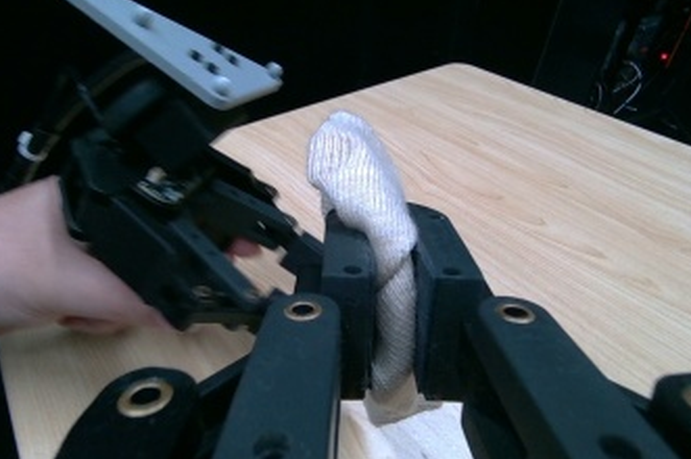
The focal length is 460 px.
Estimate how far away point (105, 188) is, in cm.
16.5
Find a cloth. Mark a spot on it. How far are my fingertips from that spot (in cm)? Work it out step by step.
Where the fingertips would meet: pixel (381, 251), depth ~ 11.2 cm
Cloth: pixel (351, 167), depth ~ 10.1 cm
Ahead = object depth - fingertip depth = 10.1 - 11.2 = -1.1 cm
Right of the fingertips ~ -0.8 cm
Down from the fingertips ~ -1.9 cm
Total distance = sqrt(ahead**2 + right**2 + down**2) = sqrt((-1.1)**2 + (-0.8)**2 + (-1.9)**2) = 2.3 cm
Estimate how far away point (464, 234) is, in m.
0.35
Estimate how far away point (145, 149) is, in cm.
17.0
